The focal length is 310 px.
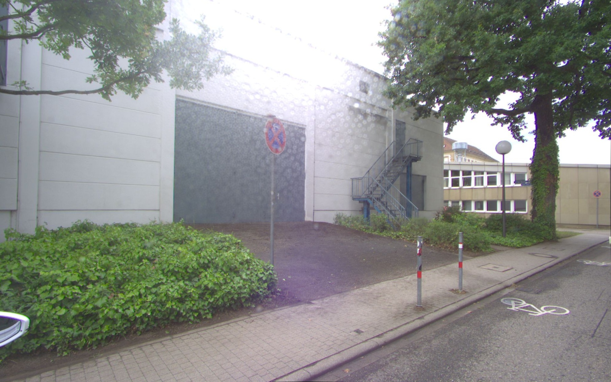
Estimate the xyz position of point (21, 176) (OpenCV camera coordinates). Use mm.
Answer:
(-7322, -506, 8041)

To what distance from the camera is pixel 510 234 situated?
13.2m

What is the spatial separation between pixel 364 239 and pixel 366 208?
543cm

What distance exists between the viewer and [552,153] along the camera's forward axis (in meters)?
13.6

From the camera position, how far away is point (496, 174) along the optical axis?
3153cm

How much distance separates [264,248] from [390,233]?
5.62 m

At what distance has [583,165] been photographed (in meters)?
26.3

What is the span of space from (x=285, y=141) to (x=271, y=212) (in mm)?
7935

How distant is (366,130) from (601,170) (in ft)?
73.6

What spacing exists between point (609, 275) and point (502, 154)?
6028mm

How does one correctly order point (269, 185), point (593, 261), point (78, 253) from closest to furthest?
1. point (78, 253)
2. point (593, 261)
3. point (269, 185)

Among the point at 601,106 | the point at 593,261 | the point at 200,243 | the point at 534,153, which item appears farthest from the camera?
the point at 601,106

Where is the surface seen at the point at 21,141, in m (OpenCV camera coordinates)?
(-7.30, -1.37, 8.02)

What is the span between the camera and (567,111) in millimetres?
17033

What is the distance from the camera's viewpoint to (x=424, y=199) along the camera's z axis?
21.0 metres

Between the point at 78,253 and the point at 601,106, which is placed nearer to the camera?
the point at 78,253

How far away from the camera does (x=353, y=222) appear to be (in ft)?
45.2

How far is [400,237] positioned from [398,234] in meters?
0.20

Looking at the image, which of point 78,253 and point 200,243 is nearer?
point 78,253

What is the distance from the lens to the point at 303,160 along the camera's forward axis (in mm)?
14249

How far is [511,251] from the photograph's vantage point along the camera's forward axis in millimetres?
10660

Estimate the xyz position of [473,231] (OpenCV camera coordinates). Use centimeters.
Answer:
(549, 110, 1021)
